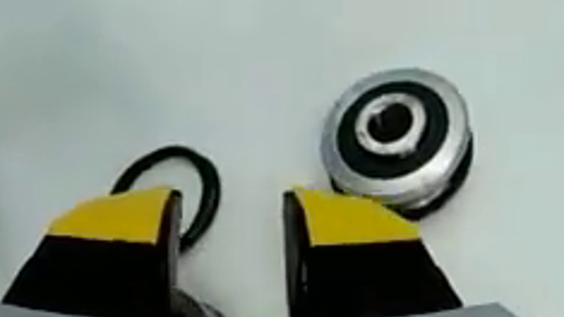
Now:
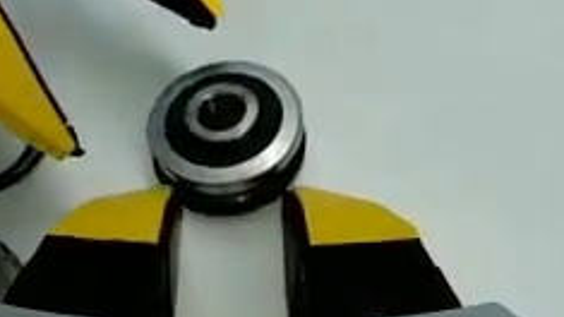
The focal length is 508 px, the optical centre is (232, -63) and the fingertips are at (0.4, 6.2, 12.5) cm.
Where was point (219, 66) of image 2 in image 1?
[378, 77]
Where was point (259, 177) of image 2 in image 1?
[438, 181]
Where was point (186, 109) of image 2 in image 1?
[355, 127]
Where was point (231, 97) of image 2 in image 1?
[397, 107]
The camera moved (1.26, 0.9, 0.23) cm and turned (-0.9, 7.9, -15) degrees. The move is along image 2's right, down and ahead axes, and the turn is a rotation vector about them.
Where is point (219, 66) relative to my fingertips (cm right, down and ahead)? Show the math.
Same point in image 1: (378, 77)
Lens distortion: too large to triangulate
Depth ≈ 14.5 cm
Right of the camera = (x − centre x) × depth ÷ focal length = (219 − 232) × 14.5 ÷ 508 = -0.4 cm
Down from the camera = (y − centre y) × depth ÷ focal length = (66 − (-63)) × 14.5 ÷ 508 = 3.7 cm
Offset = (right, down, depth) − fingertips = (-0.4, 3.7, 14.5) − (0.4, 6.2, 12.5) = (-0.8, -2.5, 2.0) cm
Between the fingers? no
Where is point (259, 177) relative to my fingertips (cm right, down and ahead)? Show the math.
Same point in image 1: (438, 181)
Lens distortion: too large to triangulate
Depth ≈ 11.4 cm
Right of the camera ≈ 0.7 cm
Down from the camera ≈ 5.8 cm
Offset = (right, down, depth) − fingertips = (0.7, 5.8, 11.4) − (0.4, 6.2, 12.5) = (0.3, -0.4, -1.1) cm
Between the fingers? yes
